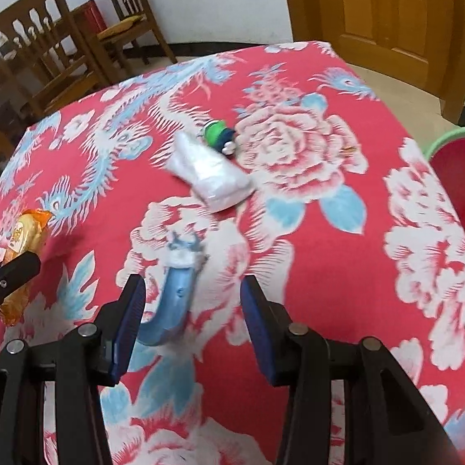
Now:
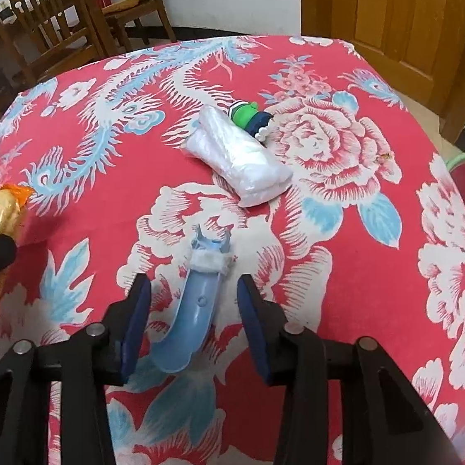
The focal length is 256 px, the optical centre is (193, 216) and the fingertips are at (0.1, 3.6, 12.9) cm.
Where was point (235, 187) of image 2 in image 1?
[204, 197]
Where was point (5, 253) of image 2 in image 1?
[30, 266]
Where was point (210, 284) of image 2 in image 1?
[185, 278]
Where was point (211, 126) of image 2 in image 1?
[181, 148]
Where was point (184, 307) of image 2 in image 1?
[165, 297]
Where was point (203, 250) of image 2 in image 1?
[178, 250]
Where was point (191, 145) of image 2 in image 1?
[170, 165]
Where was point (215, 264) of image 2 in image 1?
[187, 261]
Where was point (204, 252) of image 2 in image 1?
[177, 252]
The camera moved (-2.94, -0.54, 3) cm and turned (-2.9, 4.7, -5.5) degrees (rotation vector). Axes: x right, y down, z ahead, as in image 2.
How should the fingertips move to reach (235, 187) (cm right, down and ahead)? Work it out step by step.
Match in image 1: (204, 197)
Lens distortion: small
With the camera's turn undone = (204, 197) rotated by (2.9, -4.7, 5.5) degrees = (185, 184)
Disparity in x = 185 − 235 = -50 px
Pixels from centre = 185 − 193 = -8 px
Depth = (focal length × move right − pixels from centre × move ahead) / disparity = (256 × (-2.94) − (-8) × 3) / (-50) = (-752.64 − (-24)) / (-50) = -728.64 / (-50) = 14.6 cm
Right of the camera = (x − centre x) × depth / focal length = (235 − 193) × 14.6 / 256 = 2.4 cm
Down from the camera = (y − centre y) × depth / focal length = (187 − 216) × 14.6 / 256 = -1.7 cm
From the fingertips = (right, down, depth) − fingertips = (2.4, -1.7, 14.6) − (0.1, 3.6, 12.9) = (2.3, -5.3, 1.7) cm
Between the fingers? no
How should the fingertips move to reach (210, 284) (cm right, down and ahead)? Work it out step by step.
Match in image 1: (185, 278)
Lens distortion: small
With the camera's turn undone = (185, 278) rotated by (2.9, -4.7, 5.5) degrees = (159, 263)
Disparity in x = 159 − 210 = -51 px
Pixels from centre = 159 − 193 = -34 px
Depth = (focal length × move right − pixels from centre × move ahead) / disparity = (256 × (-2.94) − (-34) × 3) / (-51) = (-752.64 − (-102)) / (-51) = -650.64 / (-51) = 12.8 cm
Right of the camera = (x − centre x) × depth / focal length = (210 − 193) × 12.8 / 256 = 0.9 cm
Down from the camera = (y − centre y) × depth / focal length = (284 − 216) × 12.8 / 256 = 3.4 cm
From the fingertips = (right, down, depth) − fingertips = (0.9, 3.4, 12.8) − (0.1, 3.6, 12.9) = (0.8, -0.2, -0.1) cm
Between the fingers? yes
